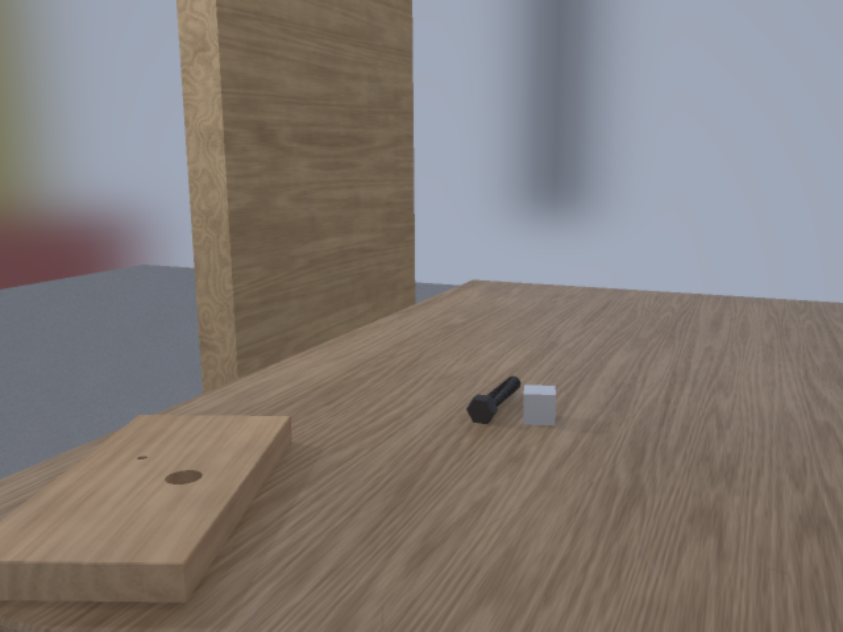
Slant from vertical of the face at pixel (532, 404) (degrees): 0
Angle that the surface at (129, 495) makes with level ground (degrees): 0
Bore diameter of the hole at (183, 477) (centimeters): 1.6
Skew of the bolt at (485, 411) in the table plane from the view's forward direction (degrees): 26
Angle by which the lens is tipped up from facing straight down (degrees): 78
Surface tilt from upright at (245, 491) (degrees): 1
